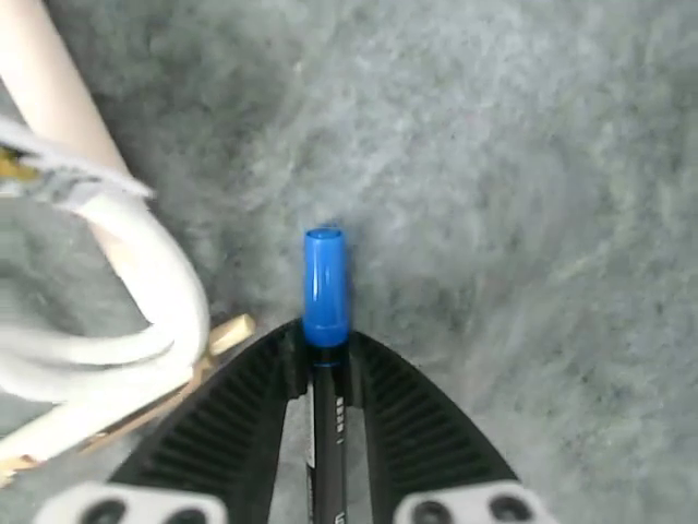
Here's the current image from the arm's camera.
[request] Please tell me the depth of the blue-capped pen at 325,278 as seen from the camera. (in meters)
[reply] about 0.111 meters
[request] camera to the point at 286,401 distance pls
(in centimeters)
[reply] about 11.4 centimeters
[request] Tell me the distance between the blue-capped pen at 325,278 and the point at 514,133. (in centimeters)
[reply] about 5.1 centimeters
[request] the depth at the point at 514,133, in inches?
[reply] about 4.1 inches
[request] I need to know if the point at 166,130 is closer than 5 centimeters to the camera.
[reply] no
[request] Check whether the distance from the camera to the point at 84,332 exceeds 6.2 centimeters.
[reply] yes
